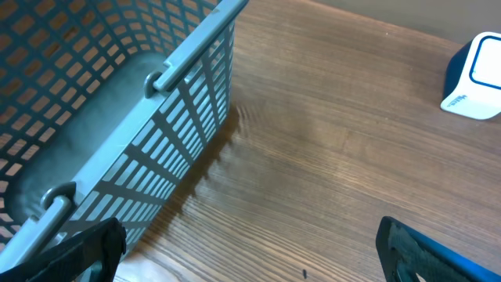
Looking at the image, how far left or right of the fingertips is the basket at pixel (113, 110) in mm? Tell me briefly.
Answer:
Close to 249 millimetres left.
How far in front of the end effector tip, along its axis, is the basket in mm? Tell me briefly.
Answer:
Still 364 millimetres.
